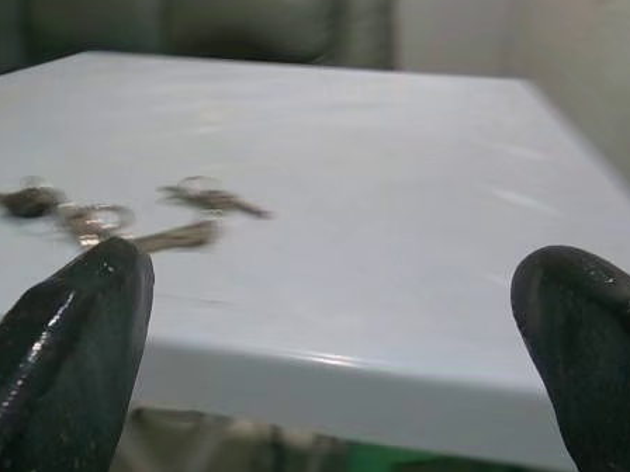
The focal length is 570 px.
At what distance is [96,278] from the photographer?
0.261 ft

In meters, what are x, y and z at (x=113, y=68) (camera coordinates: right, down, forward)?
(-0.308, -0.256, 0.848)

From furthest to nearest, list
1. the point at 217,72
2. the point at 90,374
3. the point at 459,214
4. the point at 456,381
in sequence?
the point at 217,72 > the point at 459,214 > the point at 456,381 > the point at 90,374

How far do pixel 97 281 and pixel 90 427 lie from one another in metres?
0.020

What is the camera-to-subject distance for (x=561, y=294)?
8.8 cm

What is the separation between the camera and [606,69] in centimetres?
90.1

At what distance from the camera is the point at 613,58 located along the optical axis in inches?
34.62

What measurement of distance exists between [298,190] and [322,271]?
115mm

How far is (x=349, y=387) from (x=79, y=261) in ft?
0.545

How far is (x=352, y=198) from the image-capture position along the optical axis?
392 mm

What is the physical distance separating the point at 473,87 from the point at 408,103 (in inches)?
5.50

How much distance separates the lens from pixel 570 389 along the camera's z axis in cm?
8.6

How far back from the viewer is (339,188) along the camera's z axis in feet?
1.336

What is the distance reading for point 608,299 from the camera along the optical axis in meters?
0.078

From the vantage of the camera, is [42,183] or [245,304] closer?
[245,304]

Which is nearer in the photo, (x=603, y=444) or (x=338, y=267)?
(x=603, y=444)

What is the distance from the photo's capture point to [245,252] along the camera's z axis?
31.3 cm

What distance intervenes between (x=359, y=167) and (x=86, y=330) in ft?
1.293

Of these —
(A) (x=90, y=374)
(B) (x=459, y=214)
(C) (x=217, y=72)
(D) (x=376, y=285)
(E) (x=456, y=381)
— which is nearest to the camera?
(A) (x=90, y=374)

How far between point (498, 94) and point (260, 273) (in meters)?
0.603

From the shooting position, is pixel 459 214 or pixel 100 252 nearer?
pixel 100 252

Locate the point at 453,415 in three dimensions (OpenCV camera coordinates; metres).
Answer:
(0.054, 0.071, 0.227)

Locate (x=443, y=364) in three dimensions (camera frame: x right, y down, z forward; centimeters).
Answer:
(5.2, 5.2, 23.3)
